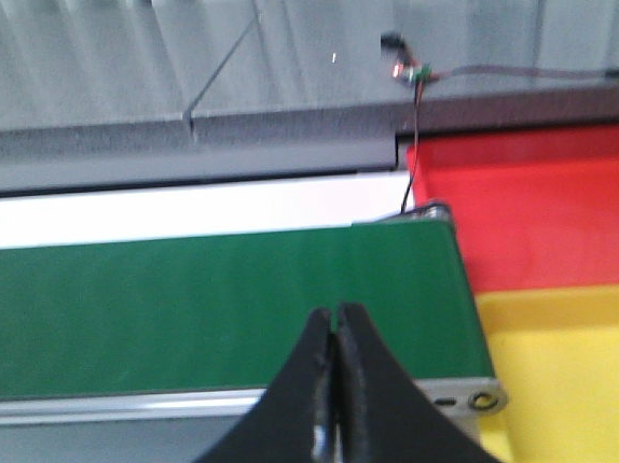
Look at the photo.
How far forward must the end effector still travel before its fingertips draw even with the yellow tray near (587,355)?
212 mm
sideways offset the yellow tray vs gripper
right 172 mm
